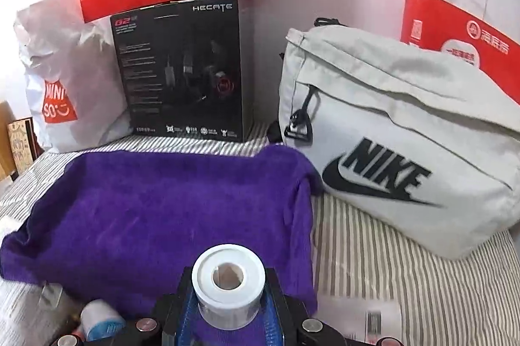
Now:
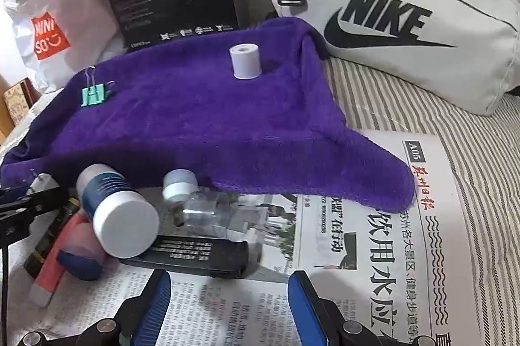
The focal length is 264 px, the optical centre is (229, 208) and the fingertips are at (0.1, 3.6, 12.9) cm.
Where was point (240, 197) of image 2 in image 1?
out of view
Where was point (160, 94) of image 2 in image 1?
[158, 212]
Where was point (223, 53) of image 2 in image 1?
[221, 177]
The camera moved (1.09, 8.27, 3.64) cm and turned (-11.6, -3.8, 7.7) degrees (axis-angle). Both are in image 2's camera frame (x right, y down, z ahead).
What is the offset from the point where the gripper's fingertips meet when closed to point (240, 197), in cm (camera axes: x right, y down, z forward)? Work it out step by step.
Match in image 1: out of view, so can't triangulate
Depth by eye ≈ 17.2 cm
Right of the camera = (x - centre x) · depth / focal length = (240 - 229) · 17.2 / 264 = 0.7 cm
Down from the camera = (y - centre y) · depth / focal length = (197 - 208) · 17.2 / 264 = -0.7 cm
From the fingertips = (right, down, depth) - fingertips = (0.7, -0.7, 17.2) - (0.1, 3.6, 12.9) = (0.6, -4.3, 4.3) cm
Between the fingers? no
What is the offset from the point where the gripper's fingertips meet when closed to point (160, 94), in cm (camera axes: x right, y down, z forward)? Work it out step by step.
Match in image 1: (158, 212)
Lens distortion: too large to triangulate
Depth by eye ≈ 26.7 cm
Right of the camera ≈ -7.7 cm
Down from the camera ≈ -12.8 cm
From the fingertips = (right, down, depth) - fingertips = (-7.7, -12.8, 26.7) - (0.1, 3.6, 12.9) = (-7.8, -16.4, 13.8) cm
Between the fingers? no
